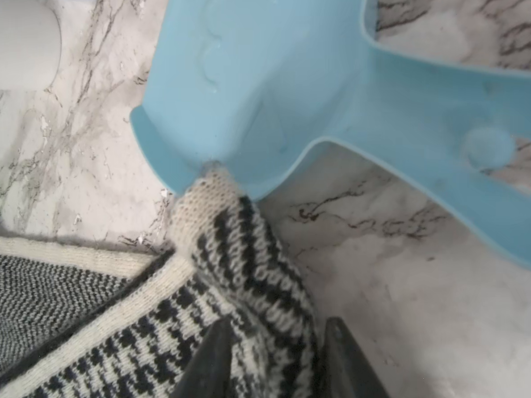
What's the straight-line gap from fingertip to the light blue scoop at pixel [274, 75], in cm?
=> 10.1
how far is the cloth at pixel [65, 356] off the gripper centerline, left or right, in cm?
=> left 14.1
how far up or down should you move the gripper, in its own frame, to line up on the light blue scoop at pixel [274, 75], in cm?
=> up 6.2
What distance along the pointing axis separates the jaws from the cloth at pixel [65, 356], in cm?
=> 6.6
